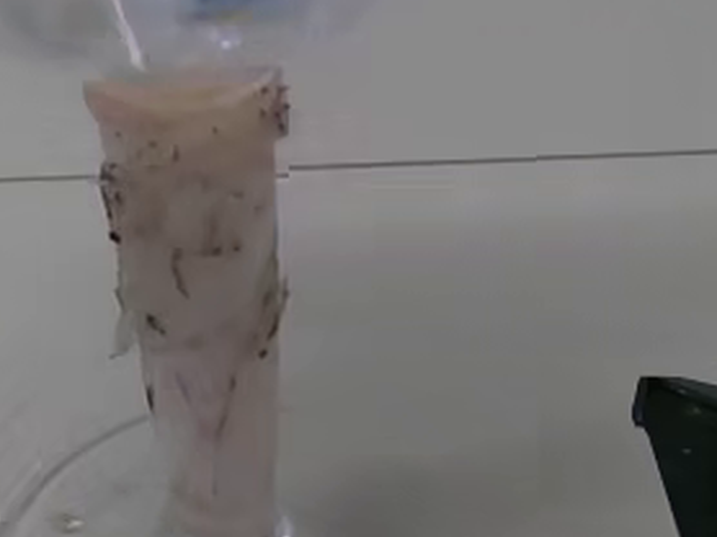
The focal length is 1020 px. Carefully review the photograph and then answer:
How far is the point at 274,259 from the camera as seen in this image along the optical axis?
0.107 meters

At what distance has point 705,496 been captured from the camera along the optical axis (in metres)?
0.096

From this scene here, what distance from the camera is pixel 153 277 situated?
3.95 inches

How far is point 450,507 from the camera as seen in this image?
0.158 metres

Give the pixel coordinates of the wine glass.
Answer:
(184, 445)

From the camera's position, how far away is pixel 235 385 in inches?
4.41

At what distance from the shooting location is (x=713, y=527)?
95 millimetres

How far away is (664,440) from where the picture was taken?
0.104 m
